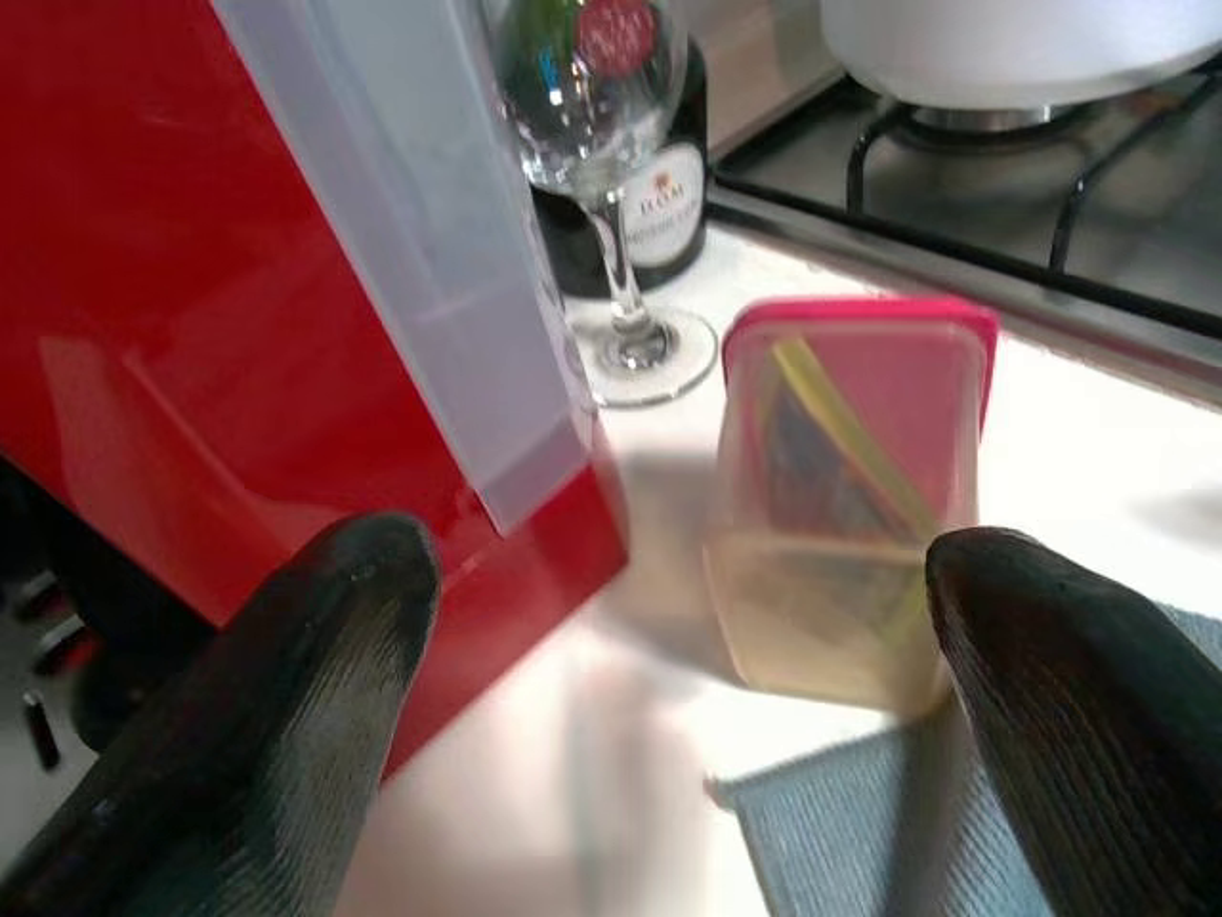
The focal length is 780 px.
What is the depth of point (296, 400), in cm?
15.0
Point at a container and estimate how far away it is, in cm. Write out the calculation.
Location: (854, 396)
Edge pixels: (716, 483), (976, 511)
Span in pixels = √((976 − 716)² + (511 − 483)²) = 262 px
True span ≈ 6.0 cm
Distance from the camera = focal length × true span ÷ span in pixels = 780 × 6.0 ÷ 262 = 17.9 cm
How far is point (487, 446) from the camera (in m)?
0.191
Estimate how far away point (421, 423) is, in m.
0.173
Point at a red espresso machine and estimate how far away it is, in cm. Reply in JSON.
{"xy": [281, 304], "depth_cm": 13.9}
